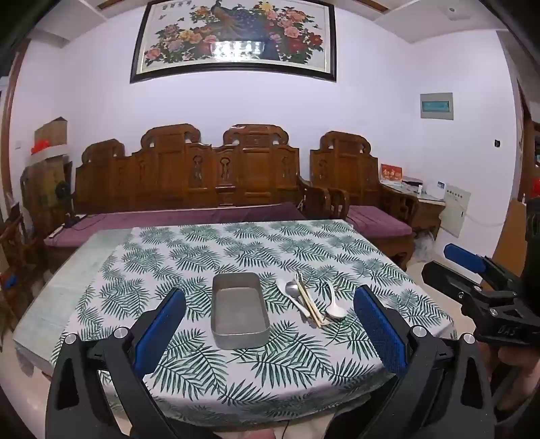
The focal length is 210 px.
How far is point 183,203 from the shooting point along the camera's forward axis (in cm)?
152.1

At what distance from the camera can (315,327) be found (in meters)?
0.444

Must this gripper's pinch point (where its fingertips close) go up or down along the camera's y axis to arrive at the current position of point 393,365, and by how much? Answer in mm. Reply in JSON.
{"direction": "down", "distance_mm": 25}

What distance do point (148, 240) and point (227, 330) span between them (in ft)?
1.937

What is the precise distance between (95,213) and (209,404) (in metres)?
1.898

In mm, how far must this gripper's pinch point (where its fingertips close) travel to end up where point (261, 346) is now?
338

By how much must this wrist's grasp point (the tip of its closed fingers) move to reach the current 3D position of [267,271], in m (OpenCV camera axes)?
(-0.008, 0.098, 0.521)

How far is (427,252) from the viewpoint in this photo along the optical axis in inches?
62.00

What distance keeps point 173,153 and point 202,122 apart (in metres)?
0.335

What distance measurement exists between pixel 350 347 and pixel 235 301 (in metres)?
0.312

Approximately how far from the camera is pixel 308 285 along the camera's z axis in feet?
1.937

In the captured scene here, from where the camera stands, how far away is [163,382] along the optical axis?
279 millimetres

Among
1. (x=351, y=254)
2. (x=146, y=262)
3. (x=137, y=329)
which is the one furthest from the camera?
(x=351, y=254)

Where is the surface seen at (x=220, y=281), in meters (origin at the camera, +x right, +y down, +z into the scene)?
(-0.133, 0.140, 0.543)

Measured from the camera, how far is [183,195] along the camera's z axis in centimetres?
151.1

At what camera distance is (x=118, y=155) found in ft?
4.427

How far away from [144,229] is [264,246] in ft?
1.984

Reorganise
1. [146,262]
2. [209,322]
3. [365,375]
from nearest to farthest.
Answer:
[365,375] < [209,322] < [146,262]

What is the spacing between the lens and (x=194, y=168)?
149.9cm

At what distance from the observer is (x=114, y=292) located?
18.85 inches

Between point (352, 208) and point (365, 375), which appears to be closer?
point (365, 375)

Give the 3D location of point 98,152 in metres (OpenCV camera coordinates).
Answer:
(-1.531, -0.695, 1.287)

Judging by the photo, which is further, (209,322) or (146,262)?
(146,262)

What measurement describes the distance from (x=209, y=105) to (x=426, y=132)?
7.023 ft

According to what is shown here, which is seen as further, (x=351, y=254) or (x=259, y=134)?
(x=259, y=134)

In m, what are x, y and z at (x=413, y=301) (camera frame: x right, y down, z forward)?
(0.441, 0.220, 0.496)

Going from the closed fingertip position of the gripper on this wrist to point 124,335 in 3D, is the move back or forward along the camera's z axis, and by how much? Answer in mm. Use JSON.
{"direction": "back", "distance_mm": 66}
